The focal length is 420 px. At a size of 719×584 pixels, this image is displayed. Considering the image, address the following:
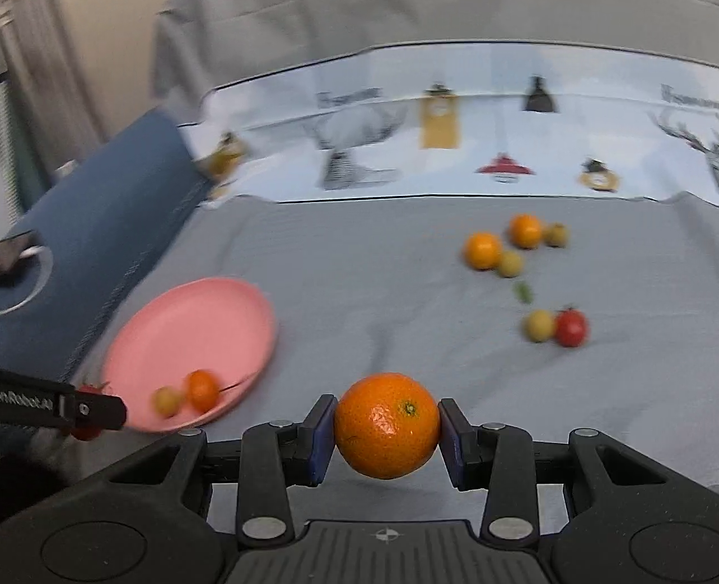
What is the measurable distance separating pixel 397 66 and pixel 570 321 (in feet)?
1.553

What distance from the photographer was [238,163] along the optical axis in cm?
71.0

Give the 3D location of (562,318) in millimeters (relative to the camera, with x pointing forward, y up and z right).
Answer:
(336, -22, 177)

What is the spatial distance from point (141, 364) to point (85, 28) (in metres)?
0.997

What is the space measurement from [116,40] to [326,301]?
960 mm

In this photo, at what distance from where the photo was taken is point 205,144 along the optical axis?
0.636m

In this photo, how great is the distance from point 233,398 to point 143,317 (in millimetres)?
183

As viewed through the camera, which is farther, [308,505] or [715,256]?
[715,256]

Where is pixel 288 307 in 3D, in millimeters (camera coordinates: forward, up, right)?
(443, -16, -76)

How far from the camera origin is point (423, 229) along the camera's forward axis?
1.635 ft

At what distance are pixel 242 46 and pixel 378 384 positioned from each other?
2.286 ft

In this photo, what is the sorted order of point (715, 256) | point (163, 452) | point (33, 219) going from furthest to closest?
1. point (33, 219)
2. point (715, 256)
3. point (163, 452)

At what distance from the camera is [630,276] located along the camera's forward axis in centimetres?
37.4

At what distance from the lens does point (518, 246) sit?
1.455 feet

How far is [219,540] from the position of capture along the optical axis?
2.13 inches

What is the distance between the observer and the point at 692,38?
443 millimetres

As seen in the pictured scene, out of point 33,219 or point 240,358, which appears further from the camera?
point 33,219

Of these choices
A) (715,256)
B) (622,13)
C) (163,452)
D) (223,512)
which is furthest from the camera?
(622,13)

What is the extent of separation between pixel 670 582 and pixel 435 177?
1.912 feet

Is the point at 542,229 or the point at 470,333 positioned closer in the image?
the point at 470,333

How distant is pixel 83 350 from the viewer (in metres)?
0.409

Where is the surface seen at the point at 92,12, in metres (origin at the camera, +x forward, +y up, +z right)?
(0.737, 0.727, -0.707)

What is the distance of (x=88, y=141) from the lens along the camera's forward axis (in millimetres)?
894
